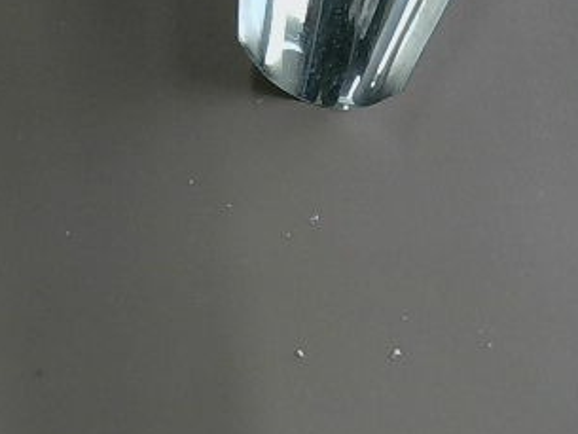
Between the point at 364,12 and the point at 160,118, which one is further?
the point at 160,118

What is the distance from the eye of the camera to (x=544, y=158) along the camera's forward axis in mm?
353

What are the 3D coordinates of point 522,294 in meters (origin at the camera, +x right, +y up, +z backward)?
(0.096, -0.032, -0.353)

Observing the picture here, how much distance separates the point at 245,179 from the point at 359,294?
6.7 cm

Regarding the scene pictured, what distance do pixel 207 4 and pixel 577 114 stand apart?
0.523 feet

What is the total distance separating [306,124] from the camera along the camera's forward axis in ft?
1.19

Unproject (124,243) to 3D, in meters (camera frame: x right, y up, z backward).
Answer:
(-0.067, -0.011, -0.369)

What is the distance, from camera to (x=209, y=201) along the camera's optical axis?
1.201 ft

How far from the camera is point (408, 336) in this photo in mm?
358

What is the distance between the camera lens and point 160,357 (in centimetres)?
36.7

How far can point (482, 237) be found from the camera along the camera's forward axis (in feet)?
1.17

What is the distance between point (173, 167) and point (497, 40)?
144 millimetres

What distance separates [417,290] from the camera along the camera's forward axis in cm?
35.8

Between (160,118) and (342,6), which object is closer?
(342,6)

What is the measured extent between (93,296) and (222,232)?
2.31 inches

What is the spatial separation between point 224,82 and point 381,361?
0.433ft

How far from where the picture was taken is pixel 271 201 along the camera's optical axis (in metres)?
0.36

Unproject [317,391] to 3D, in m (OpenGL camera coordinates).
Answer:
(0.012, -0.072, -0.361)

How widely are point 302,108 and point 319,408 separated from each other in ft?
0.41

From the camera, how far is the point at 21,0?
374mm
